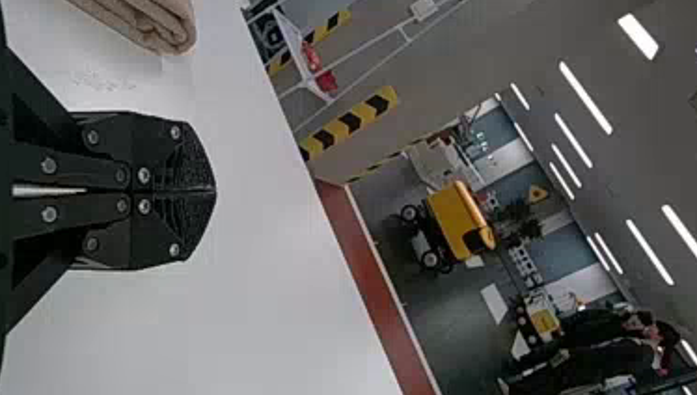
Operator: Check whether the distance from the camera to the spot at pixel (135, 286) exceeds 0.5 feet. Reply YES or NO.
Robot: YES
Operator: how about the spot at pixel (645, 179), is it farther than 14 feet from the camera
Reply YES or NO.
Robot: YES
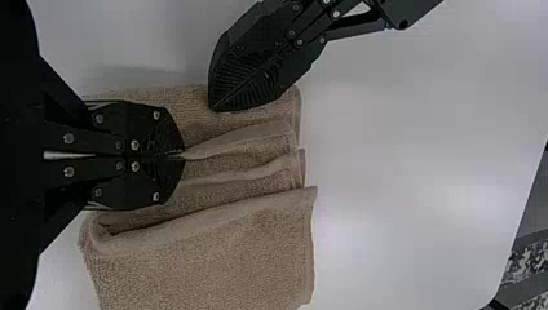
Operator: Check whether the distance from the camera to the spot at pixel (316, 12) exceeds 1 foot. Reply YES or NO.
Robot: NO
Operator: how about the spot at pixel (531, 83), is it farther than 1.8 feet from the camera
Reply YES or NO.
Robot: NO
